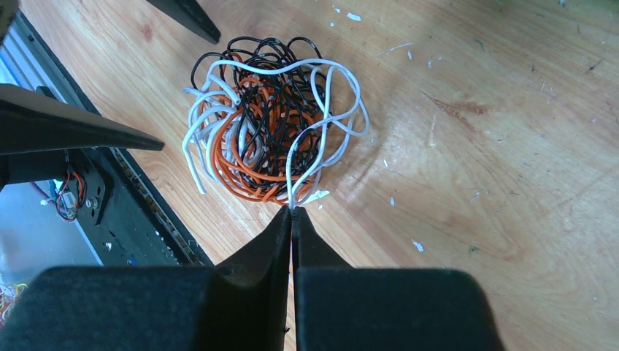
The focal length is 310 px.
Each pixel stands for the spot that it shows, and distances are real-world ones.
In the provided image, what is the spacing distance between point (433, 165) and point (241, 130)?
0.098 m

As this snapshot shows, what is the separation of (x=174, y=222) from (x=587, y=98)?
302 mm

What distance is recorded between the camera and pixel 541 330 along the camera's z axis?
0.450ft

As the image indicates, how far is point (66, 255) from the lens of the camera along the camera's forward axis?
44.0 cm

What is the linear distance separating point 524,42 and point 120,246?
1.271 ft

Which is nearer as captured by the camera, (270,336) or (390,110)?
(270,336)

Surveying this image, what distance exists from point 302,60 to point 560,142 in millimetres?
123

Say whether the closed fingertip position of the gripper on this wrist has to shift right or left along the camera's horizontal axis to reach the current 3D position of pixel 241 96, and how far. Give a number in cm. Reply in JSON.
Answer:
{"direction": "left", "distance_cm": 2.8}

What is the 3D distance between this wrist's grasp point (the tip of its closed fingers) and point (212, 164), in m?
0.054

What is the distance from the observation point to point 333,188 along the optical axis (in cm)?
18.7

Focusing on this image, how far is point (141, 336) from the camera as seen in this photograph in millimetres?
29

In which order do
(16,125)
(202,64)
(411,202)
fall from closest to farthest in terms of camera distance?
(16,125), (411,202), (202,64)

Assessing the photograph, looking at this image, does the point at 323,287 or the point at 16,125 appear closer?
the point at 323,287

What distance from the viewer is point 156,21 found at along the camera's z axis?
0.860 feet

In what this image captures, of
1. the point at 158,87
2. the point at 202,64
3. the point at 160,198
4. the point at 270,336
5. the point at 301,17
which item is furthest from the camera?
the point at 160,198

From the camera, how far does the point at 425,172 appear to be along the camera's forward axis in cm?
15.6

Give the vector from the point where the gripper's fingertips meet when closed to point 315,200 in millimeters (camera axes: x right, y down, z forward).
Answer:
(12, -3, 46)

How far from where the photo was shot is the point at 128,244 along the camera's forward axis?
13.22 inches

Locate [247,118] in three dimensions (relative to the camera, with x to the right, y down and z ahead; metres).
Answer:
(-0.031, -0.029, 0.164)

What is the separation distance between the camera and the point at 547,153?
0.128m

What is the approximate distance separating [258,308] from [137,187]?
1.082ft

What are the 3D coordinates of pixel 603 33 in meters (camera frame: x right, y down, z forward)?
(0.109, -0.051, 0.115)

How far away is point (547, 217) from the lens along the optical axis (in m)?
0.131

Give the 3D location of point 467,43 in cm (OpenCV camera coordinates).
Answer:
(7.2, -5.8, 13.9)

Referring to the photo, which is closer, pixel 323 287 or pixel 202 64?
pixel 323 287

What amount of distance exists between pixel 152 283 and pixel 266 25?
0.649ft

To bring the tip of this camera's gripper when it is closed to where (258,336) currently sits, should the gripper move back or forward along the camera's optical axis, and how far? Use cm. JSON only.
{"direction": "back", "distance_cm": 9.1}
